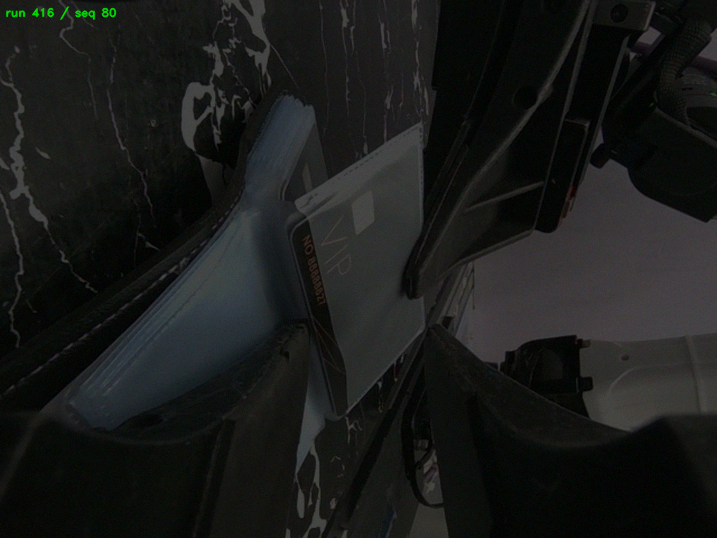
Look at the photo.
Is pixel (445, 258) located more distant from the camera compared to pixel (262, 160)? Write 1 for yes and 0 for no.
1
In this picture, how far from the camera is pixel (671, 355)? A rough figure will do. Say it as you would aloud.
Thirty-eight centimetres
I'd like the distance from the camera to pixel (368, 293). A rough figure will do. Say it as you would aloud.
Sixteen centimetres
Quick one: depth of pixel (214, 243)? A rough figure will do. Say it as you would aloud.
Twelve centimetres
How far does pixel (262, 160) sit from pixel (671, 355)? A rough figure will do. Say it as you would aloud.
Thirty-eight centimetres
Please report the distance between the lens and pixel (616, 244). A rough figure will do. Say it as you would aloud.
Sixty-five centimetres
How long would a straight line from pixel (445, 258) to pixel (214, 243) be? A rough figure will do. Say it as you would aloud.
Nine centimetres
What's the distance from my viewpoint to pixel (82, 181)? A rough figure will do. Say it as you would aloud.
Eleven centimetres
